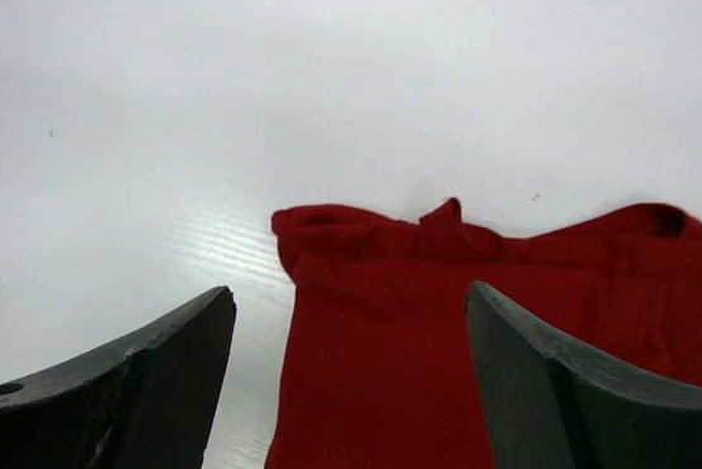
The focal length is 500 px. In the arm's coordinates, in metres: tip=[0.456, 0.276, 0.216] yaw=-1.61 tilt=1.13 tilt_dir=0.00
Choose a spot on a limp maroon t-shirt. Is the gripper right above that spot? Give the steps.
Limp maroon t-shirt: pixel (379, 448)
Where the gripper would land: (386, 328)
Gap right in the image ≈ -0.006 m
Gap up in the image ≈ -0.070 m
Image right, in the arm's axes = (cos(yaw), sin(yaw)) = (cos(-1.61), sin(-1.61)) = (-0.039, -0.999)
Image up, in the arm's axes = (-sin(yaw), cos(yaw)) = (0.999, -0.039)
Move = gap right * image right + gap up * image up = -0.006 * (-0.039, -0.999) + (-0.070) * (0.999, -0.039) = (-0.070, 0.009) m
Target = tip + move = (0.456, 0.276) + (-0.070, 0.009) = (0.386, 0.285) m
Distance to move = sqrt((-0.070)^2 + 0.009^2) = 0.071 m
Lined up (within 0.02 m)? 0.071 >= 0.02, so no
